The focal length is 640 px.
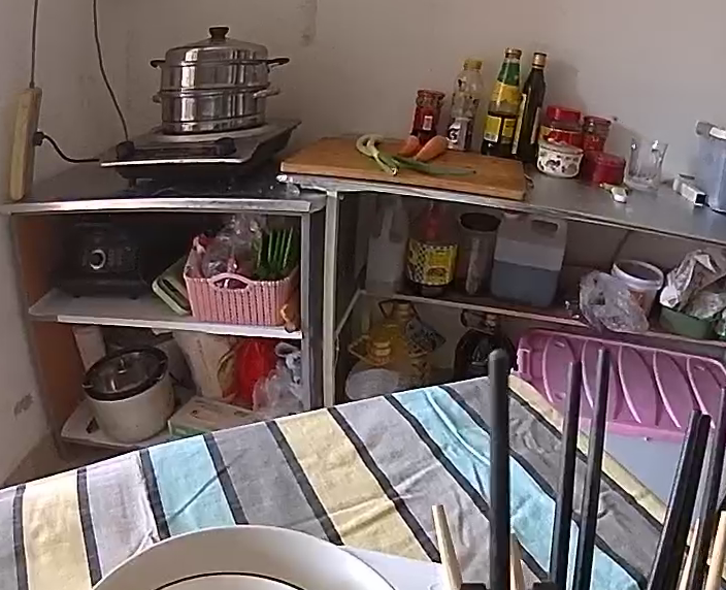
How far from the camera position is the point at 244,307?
1.25 metres

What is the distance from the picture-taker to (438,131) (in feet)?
4.87

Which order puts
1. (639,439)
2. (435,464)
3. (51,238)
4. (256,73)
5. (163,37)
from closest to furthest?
(435,464) → (639,439) → (256,73) → (51,238) → (163,37)

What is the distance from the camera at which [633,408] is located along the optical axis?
1.20 meters

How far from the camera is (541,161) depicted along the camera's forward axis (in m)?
1.33

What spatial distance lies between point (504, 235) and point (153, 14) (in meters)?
1.08

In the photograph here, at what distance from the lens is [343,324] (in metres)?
1.39

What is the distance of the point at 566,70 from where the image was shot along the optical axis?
4.559ft

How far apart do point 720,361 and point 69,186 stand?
158.3 cm

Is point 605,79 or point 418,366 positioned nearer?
point 605,79

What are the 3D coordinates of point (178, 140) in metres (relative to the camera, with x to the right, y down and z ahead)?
(-0.378, -0.320, 1.225)

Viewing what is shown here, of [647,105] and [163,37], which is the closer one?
[647,105]

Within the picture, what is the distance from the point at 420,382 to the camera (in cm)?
155.6

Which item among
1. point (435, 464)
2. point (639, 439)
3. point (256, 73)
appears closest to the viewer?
point (435, 464)

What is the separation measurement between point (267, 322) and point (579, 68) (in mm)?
906

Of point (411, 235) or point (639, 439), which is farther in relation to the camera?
point (411, 235)

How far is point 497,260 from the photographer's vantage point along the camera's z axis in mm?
1440

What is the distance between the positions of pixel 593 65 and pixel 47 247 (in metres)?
1.33

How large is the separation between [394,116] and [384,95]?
0.06 m

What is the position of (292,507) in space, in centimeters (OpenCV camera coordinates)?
(-5.0, 13.7, 40.0)

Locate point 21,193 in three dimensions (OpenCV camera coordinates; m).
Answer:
(-0.755, -0.257, 1.238)

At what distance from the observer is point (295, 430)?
48.0 centimetres

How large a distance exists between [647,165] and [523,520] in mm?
1146
